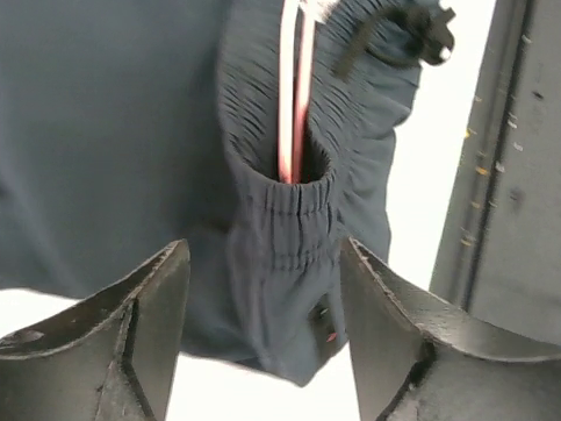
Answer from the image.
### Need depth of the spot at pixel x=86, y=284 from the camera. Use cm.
The camera is 26.5 centimeters from the spot at pixel x=86, y=284.

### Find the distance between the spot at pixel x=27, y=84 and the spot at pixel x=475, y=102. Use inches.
That's roughly 11.0 inches.

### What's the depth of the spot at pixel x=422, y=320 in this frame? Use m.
0.084 meters or so.

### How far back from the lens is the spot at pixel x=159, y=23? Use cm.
Depth: 26.6 centimeters.

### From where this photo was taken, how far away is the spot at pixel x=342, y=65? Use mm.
About 256 millimeters.

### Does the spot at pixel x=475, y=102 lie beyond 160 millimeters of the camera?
Yep.

